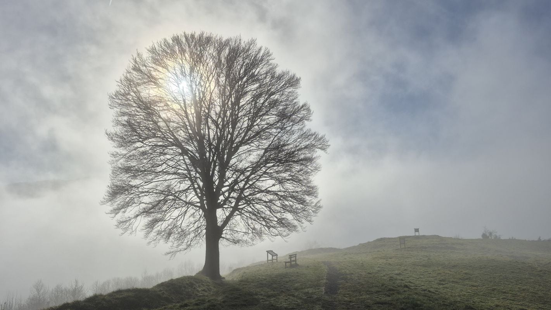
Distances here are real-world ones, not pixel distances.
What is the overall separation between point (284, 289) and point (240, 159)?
25.2 feet

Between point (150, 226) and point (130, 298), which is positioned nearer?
point (130, 298)

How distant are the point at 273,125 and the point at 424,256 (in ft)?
68.3

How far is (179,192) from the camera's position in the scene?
1634 cm

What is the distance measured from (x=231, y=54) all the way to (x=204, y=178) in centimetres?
736

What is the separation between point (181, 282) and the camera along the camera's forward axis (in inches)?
499

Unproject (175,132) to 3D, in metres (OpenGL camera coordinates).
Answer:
(-5.84, 1.32, -15.77)

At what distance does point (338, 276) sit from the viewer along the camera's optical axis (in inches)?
654

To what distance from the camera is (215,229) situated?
54.1 ft

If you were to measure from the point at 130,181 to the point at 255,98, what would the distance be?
338 inches

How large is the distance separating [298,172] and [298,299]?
23.7ft

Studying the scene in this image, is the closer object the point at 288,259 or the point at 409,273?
the point at 409,273

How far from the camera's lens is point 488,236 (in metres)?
48.9

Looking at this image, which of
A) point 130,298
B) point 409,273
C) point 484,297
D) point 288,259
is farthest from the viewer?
point 288,259

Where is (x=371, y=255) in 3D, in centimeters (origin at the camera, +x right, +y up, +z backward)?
(1049, -1102, -2959)

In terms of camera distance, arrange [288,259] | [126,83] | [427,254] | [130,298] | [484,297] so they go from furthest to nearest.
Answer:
[288,259] → [427,254] → [126,83] → [484,297] → [130,298]

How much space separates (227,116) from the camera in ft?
52.4

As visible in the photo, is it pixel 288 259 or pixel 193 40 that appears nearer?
pixel 193 40

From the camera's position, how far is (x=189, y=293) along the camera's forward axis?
11914mm

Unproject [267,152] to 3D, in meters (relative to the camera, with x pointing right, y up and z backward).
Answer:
(-0.46, 0.15, -15.91)

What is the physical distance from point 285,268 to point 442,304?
1243cm

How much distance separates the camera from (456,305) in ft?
35.9

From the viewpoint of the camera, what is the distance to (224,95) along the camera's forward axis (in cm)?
1576
